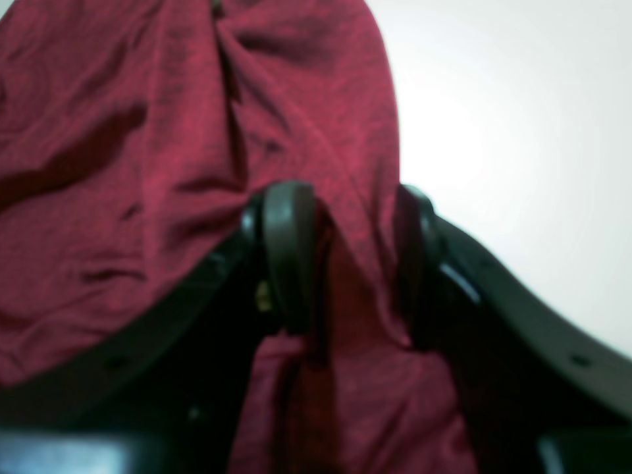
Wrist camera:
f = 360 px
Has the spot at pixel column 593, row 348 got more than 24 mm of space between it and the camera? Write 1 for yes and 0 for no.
1
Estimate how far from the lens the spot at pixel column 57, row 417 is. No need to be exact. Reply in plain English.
That's 48 mm.
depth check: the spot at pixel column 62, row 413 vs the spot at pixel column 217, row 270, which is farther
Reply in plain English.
the spot at pixel column 217, row 270
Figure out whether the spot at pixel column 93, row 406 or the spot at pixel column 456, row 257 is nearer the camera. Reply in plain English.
That's the spot at pixel column 93, row 406.
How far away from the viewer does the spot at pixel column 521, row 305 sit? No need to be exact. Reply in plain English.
The depth is 62 mm.
